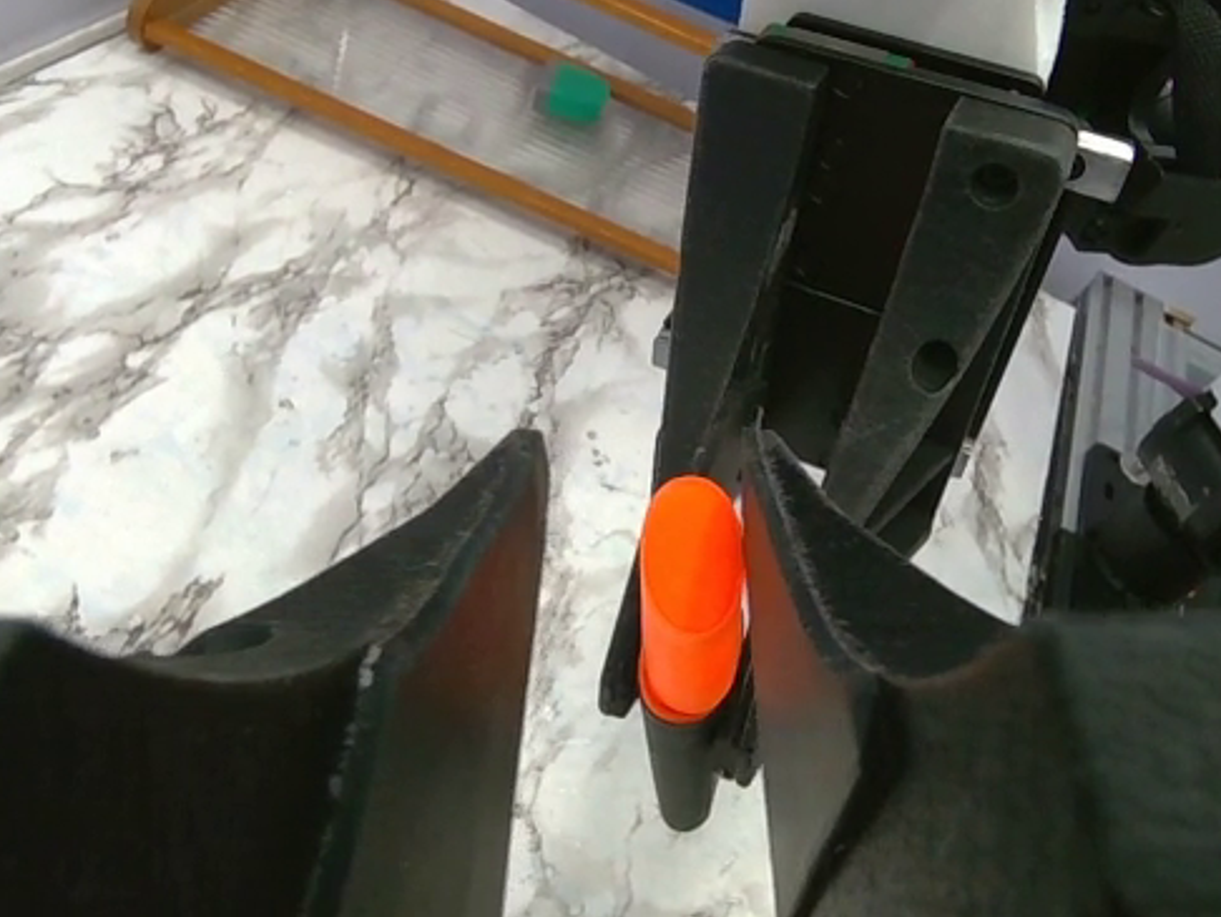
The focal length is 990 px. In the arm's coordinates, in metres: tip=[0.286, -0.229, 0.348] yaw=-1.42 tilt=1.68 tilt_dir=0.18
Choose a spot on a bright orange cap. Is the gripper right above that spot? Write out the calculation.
Bright orange cap: pixel (694, 574)
Going straight down, the gripper lands: below the image
Gap right in the image: about 0.011 m
Gap up in the image: about -0.014 m (measured in the arm's xy plane; from this camera angle, the point appears above the landing spot)
Image right, in the arm's axes = (cos(yaw), sin(yaw)) = (cos(-1.42), sin(-1.42)) = (0.150, -0.989)
Image up, in the arm's axes = (-sin(yaw), cos(yaw)) = (0.989, 0.150)
Move = gap right * image right + gap up * image up = 0.011 * (0.150, -0.989) + (-0.014) * (0.989, 0.150) = (-0.012, -0.013) m
New position = tip + move = (0.286, -0.229) + (-0.012, -0.013) = (0.274, -0.242) m
Distance to move = sqrt((-0.012)^2 + (-0.013)^2) = 0.018 m
Lined up (within 0.02 m)? 0.018 < 0.02, so yes
